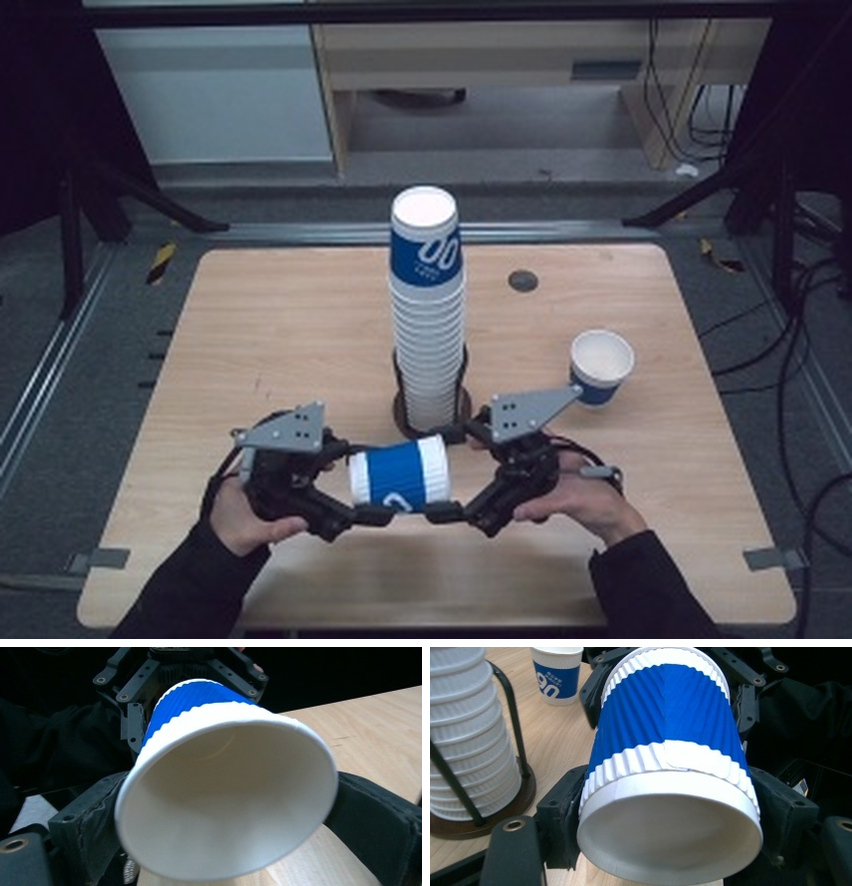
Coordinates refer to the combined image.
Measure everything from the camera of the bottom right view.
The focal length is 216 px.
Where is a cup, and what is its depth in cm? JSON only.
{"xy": [668, 747], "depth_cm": 5.8}
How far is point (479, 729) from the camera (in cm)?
14.9
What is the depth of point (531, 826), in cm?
6.2
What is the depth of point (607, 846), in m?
0.074
